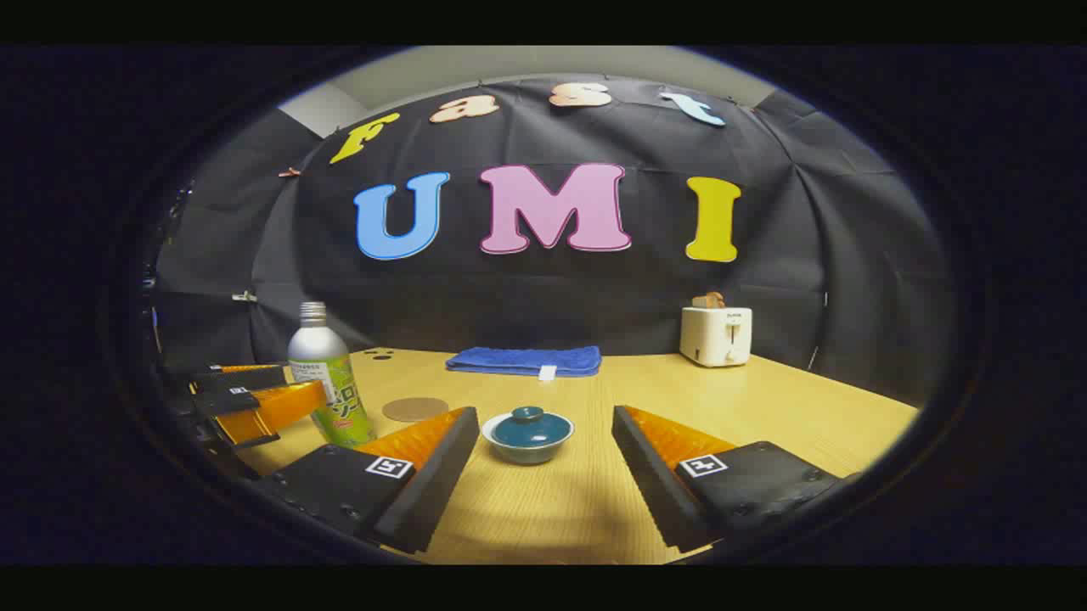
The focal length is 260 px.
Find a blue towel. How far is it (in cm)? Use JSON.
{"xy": [575, 361], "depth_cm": 56.7}
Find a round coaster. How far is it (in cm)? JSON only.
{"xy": [409, 410], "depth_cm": 30.6}
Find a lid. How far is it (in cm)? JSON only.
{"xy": [533, 429], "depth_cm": 20.8}
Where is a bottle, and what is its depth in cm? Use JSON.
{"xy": [349, 429], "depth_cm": 15.9}
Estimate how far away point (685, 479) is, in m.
0.061
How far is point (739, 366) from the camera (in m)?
0.461
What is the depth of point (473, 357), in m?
0.579
